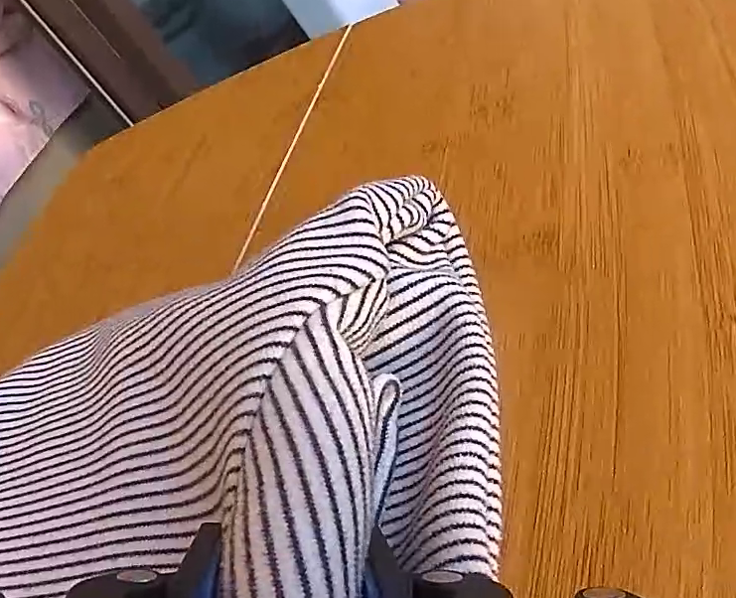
(1) Point to the tabletop, then give the depth in inches. Don't guess: give not visible if it isn't shown.
Solution: (723, 252), 7 inches
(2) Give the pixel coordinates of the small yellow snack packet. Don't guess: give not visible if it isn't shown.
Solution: not visible
(3) closer one? the surface at (159, 15) / the surface at (716, 309)
Solution: The surface at (716, 309)
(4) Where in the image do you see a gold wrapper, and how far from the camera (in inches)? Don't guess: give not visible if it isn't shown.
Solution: not visible
